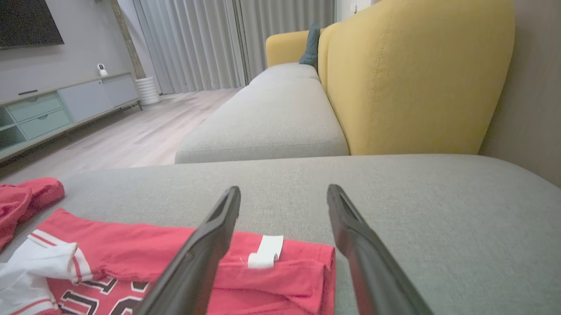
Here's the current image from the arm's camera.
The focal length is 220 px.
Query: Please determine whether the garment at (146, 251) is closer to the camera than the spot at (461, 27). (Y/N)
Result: Y.
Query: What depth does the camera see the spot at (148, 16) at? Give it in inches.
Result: 128.0 inches.
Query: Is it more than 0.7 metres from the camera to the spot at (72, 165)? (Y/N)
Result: Y.
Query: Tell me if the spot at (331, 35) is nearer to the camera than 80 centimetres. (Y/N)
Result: N.
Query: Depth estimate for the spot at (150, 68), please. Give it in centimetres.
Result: 352.6 centimetres.
